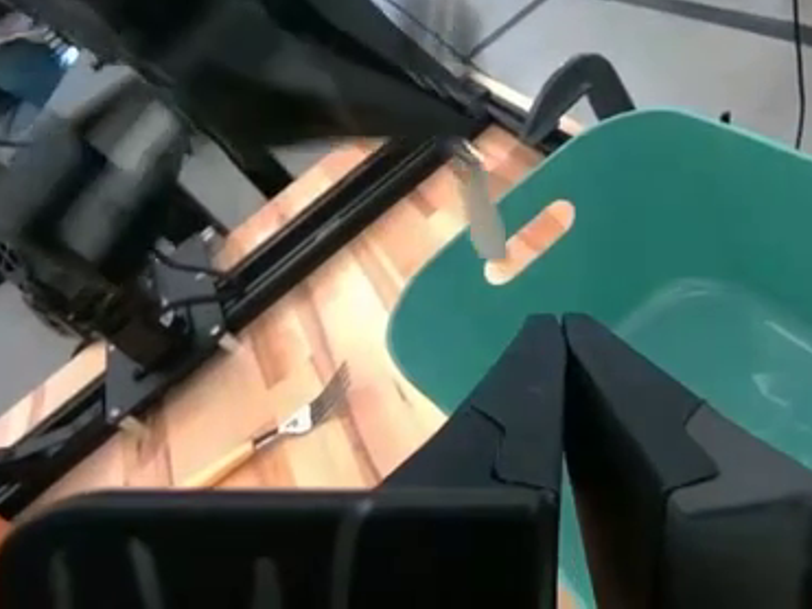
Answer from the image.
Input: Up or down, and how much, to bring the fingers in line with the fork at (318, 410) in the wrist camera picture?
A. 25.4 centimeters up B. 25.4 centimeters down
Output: B
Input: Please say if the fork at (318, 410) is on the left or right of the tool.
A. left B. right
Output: A
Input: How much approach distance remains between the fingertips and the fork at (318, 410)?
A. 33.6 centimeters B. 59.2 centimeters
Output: A
